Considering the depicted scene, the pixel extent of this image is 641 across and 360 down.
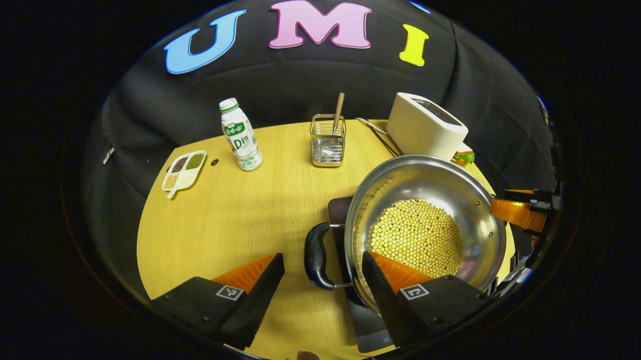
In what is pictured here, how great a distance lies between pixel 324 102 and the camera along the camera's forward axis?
524 millimetres

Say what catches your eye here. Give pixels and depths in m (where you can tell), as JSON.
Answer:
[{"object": "pot", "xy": [425, 220], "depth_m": 0.213}, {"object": "black loop handle", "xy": [316, 256]}, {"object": "tabletop", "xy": [225, 220], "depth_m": 0.284}]

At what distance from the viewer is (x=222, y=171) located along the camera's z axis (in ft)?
1.23

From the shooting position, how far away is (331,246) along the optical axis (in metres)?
0.25

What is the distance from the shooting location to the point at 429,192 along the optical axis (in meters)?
0.23

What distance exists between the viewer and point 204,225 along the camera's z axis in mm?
271

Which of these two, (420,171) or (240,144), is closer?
(420,171)

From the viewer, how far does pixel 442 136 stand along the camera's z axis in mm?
248

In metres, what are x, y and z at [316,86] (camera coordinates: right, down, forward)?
(-0.013, -0.387, 0.465)

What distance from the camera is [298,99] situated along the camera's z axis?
19.73 inches

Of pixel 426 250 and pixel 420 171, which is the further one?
pixel 420 171

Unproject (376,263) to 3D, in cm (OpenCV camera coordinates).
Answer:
(4.8, 7.6, 11.3)

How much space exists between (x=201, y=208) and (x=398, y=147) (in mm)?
546

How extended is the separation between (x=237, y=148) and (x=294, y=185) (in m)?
0.16

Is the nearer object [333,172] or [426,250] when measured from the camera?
[426,250]

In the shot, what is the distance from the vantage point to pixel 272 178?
0.36m

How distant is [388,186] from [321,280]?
0.17m

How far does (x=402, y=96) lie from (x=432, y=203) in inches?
12.47
